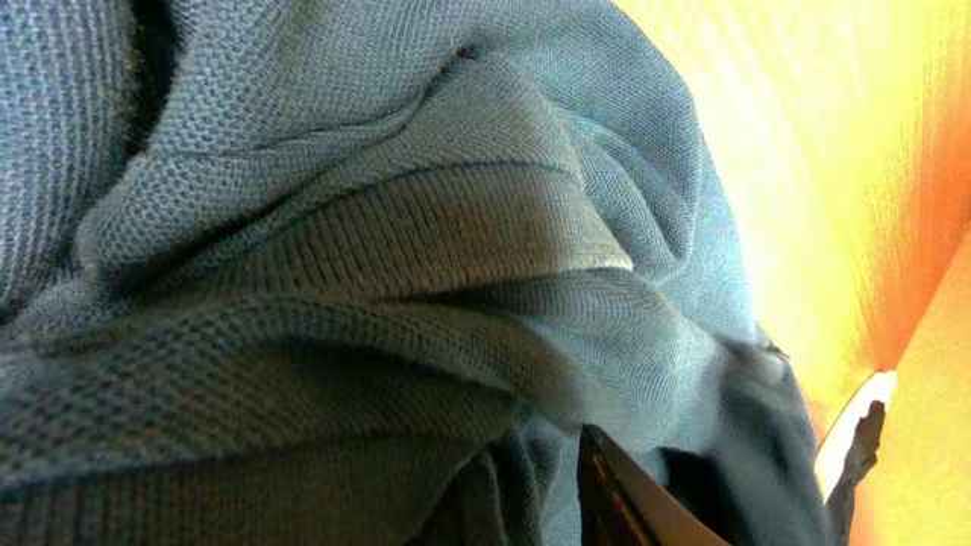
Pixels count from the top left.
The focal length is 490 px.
For a straight-on approach to the ribbed cloth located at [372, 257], shift the end effector 1.8 cm left and 3.8 cm up.
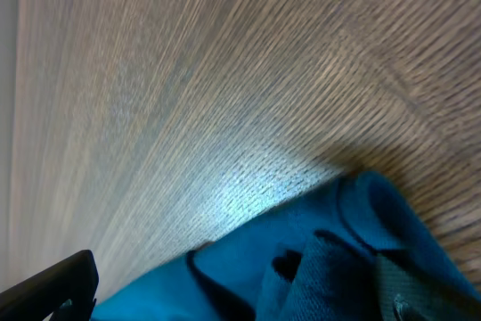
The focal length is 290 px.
For a straight-on approach to the blue fabric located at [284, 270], shift the end effector 1.8 cm right and 2.0 cm down.
